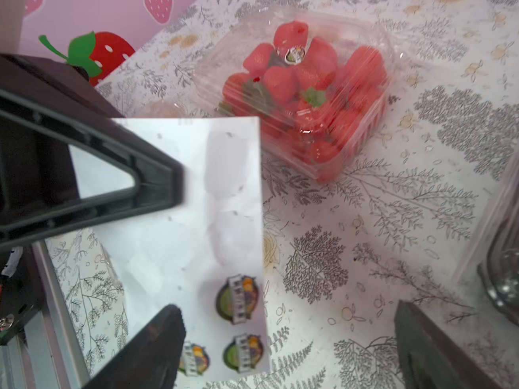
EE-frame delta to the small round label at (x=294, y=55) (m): right by 0.005, up by 0.065 and forward by 0.213
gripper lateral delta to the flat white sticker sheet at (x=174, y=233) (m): left by 0.044
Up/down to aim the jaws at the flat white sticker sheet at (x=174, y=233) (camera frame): up
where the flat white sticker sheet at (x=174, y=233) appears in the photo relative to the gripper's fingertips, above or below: above
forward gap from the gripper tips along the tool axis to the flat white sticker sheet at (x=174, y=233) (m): 0.019
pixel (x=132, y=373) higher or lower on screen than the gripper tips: lower
